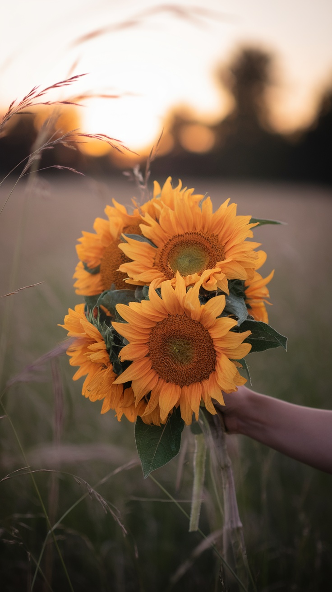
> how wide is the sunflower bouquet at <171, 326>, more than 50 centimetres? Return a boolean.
False
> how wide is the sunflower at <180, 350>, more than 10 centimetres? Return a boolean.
True
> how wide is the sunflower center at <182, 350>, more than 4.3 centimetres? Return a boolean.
True
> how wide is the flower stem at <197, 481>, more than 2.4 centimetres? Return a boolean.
False
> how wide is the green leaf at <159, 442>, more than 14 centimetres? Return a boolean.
False
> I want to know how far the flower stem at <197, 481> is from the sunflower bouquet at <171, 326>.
Straight line: 235 millimetres.
